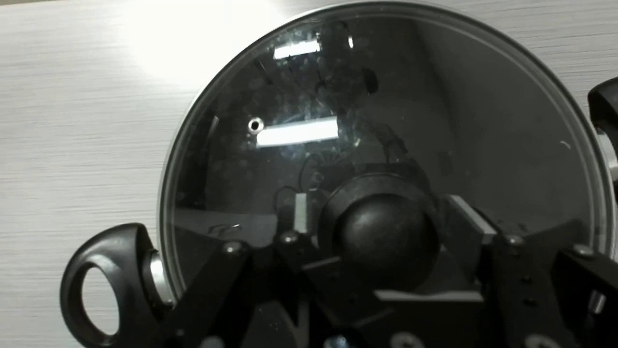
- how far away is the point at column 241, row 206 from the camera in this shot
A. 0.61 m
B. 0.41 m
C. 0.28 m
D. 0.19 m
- D
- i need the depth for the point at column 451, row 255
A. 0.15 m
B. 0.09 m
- A
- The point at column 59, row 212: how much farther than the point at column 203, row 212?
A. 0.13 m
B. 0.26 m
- A
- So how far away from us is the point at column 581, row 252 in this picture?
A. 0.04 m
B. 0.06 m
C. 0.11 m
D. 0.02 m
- C
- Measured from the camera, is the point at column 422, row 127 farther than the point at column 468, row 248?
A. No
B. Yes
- B
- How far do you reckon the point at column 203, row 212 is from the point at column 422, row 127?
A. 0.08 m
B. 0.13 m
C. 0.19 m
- B
